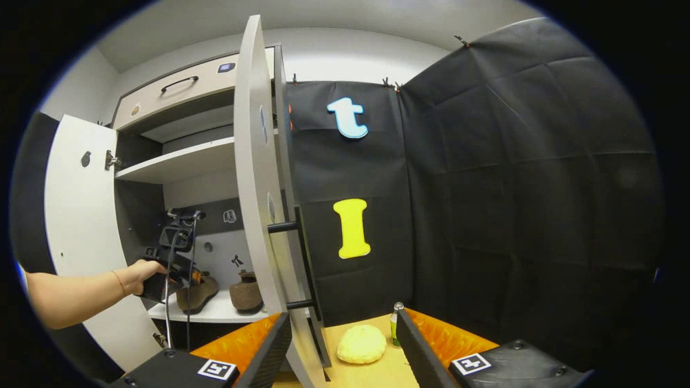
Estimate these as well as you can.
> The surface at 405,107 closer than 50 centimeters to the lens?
no
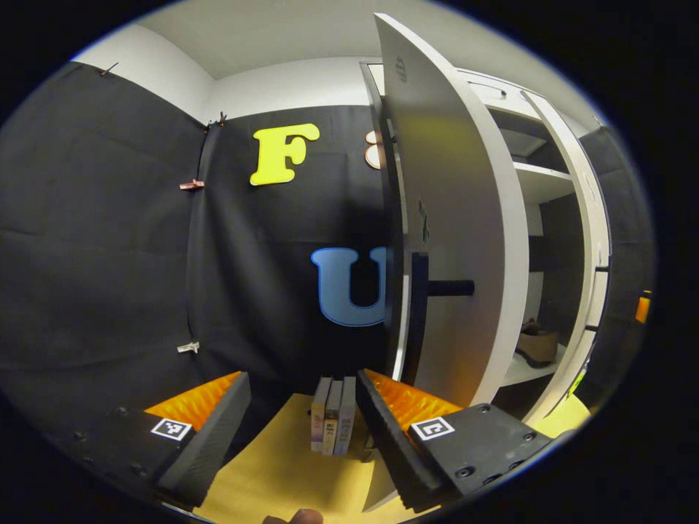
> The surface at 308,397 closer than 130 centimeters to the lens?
yes
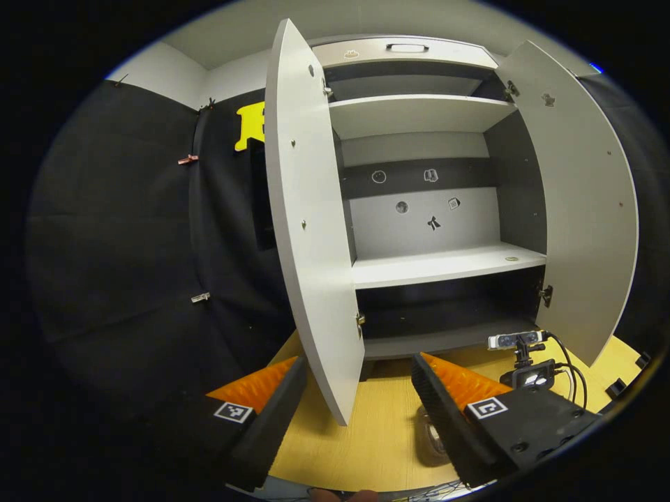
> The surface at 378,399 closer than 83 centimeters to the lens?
yes
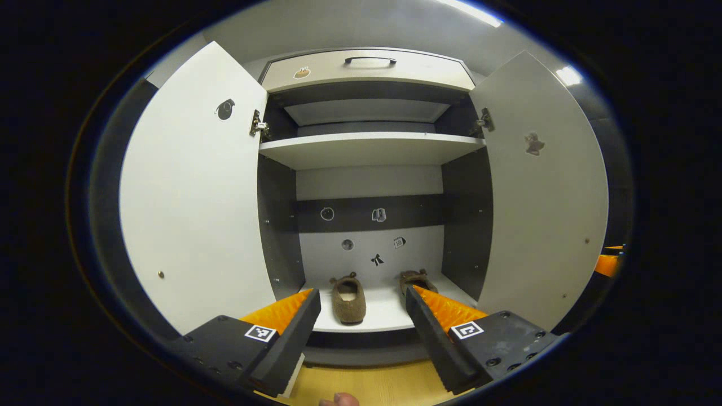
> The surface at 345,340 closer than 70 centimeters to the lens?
yes
